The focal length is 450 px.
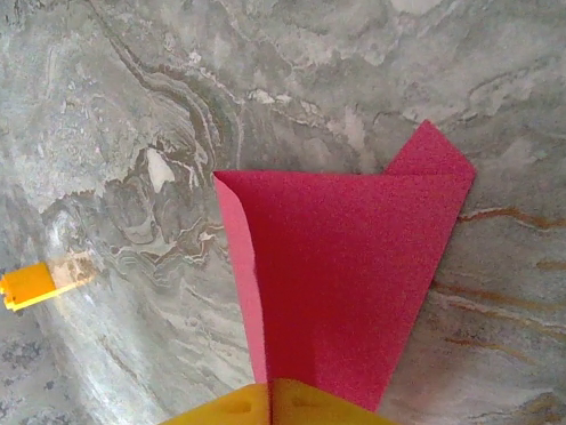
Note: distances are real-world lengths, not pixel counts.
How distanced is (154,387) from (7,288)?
216 millimetres

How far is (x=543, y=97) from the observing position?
7.4cm

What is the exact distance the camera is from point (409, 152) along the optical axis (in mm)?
94

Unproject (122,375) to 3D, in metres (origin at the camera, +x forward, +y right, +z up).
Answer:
(0.333, -0.124, -0.126)

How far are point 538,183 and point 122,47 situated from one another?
15.7 cm

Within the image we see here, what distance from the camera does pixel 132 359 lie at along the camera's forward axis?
0.979ft

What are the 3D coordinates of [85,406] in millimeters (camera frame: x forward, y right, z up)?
(520, -241, -236)

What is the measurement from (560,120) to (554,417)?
0.190ft

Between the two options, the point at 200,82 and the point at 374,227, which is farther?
the point at 200,82

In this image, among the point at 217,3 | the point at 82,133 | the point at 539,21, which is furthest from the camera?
the point at 82,133

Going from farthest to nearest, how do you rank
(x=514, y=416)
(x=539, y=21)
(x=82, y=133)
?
(x=82, y=133), (x=514, y=416), (x=539, y=21)

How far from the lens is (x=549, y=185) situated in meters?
0.077

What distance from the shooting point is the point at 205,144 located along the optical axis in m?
0.152

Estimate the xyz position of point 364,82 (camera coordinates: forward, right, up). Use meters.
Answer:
(0.099, 0.018, 0.028)

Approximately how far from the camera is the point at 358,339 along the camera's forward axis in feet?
0.355

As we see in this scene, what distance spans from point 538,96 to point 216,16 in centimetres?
9.0

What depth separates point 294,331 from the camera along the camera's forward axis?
0.355 feet

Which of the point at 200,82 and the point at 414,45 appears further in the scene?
the point at 200,82

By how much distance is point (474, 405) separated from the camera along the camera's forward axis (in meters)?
0.101

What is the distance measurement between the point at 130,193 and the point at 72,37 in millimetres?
78

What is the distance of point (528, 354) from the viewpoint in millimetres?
88

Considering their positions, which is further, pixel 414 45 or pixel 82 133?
pixel 82 133

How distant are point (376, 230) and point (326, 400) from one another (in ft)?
0.119
